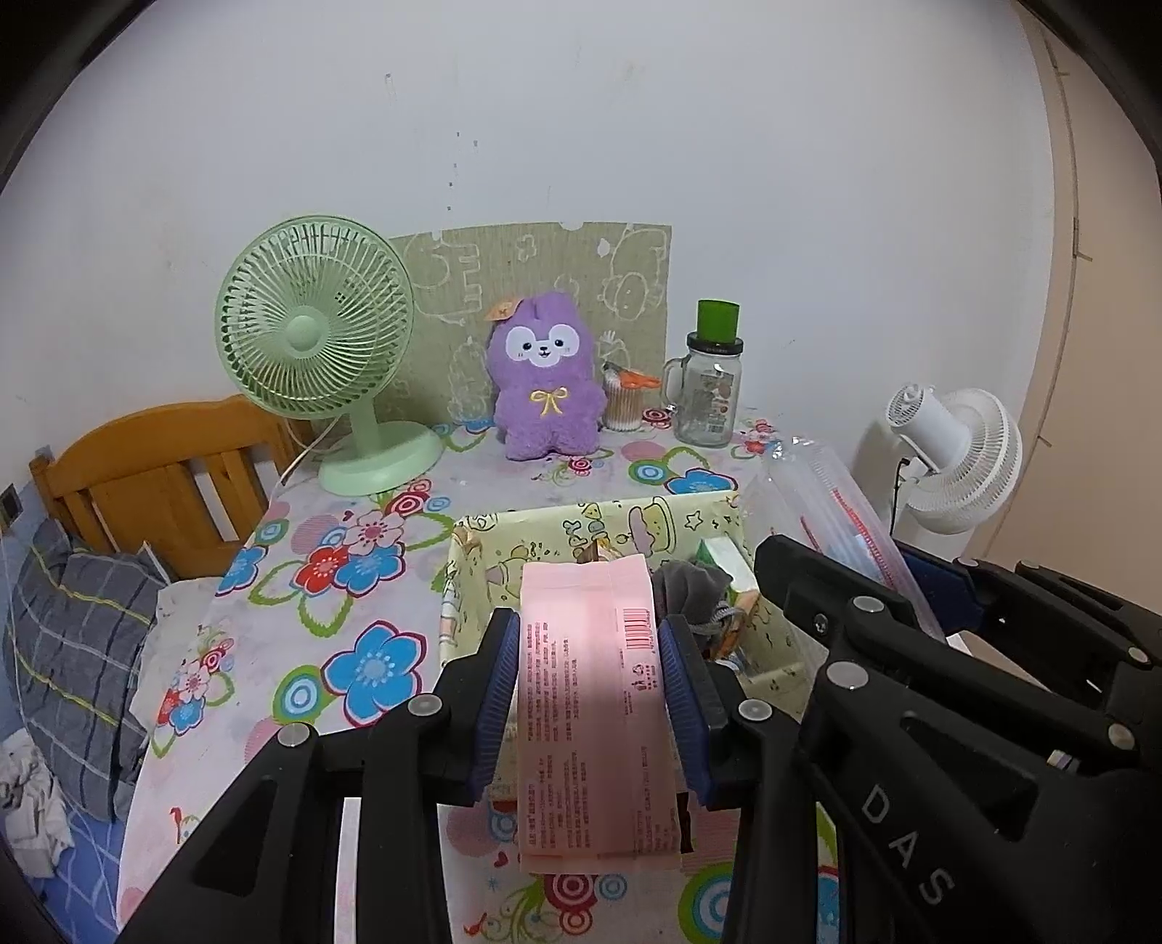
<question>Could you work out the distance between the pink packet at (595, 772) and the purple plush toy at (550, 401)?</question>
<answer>approx 46.6 cm</answer>
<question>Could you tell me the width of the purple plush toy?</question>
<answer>About 12.1 cm.</answer>
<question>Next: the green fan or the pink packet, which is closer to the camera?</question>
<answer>The pink packet is nearer.</answer>
